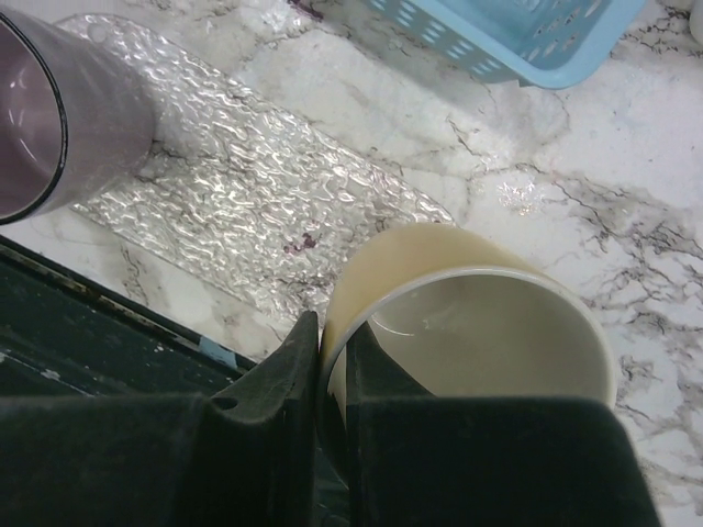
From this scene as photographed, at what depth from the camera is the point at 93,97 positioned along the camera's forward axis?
0.182m

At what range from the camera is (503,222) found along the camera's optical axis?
0.865 feet

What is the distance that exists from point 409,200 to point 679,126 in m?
0.161

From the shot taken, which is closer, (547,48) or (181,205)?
(547,48)

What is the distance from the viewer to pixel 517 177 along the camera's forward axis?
256 mm

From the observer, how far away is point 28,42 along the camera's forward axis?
0.154 m

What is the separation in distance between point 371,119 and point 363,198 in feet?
0.150

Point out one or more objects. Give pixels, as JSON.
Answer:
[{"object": "clear tray", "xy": [254, 198]}]

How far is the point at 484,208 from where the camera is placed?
261mm

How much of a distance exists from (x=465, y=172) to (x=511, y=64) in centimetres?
9.5

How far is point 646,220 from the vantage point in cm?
26.2

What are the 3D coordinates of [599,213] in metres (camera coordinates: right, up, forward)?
(0.150, 0.032, 0.262)

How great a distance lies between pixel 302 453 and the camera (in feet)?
0.268

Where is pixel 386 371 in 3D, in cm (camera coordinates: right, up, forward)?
(0.7, -2.2, 9.2)

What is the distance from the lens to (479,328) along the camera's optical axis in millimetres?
173

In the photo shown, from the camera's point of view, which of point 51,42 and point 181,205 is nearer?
point 51,42

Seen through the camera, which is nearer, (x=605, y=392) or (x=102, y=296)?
(x=605, y=392)

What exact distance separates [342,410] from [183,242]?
19.1cm
